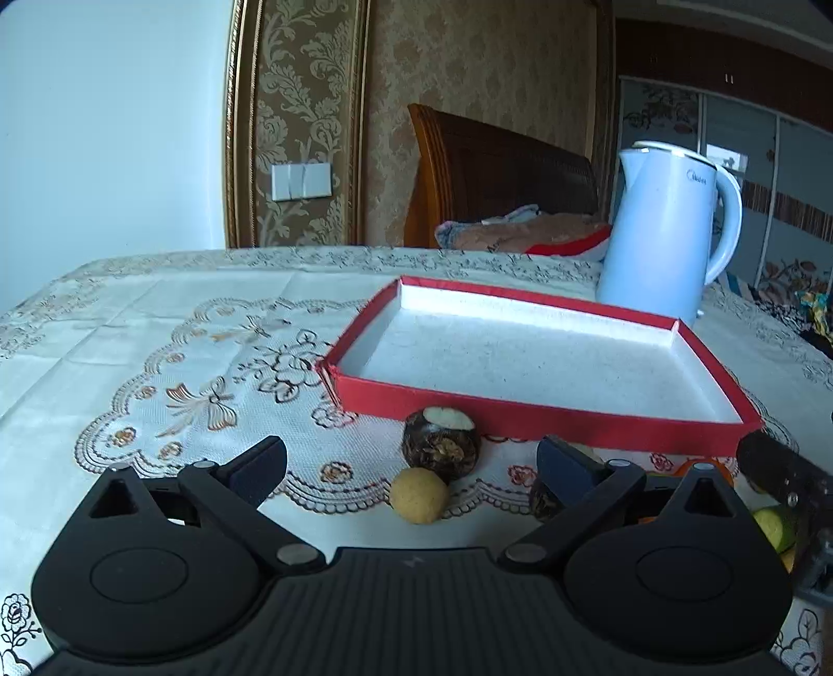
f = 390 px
Please tell me whether the empty red tray at (542, 416) or the small tan round fruit at (419, 494) is farther from the camera. empty red tray
With the gripper opened to 1 cm, will the small tan round fruit at (419, 494) fit between the fingers? no
At what distance from the camera does the dark trimmed corm at (441, 441) appear? [cm] 19.1
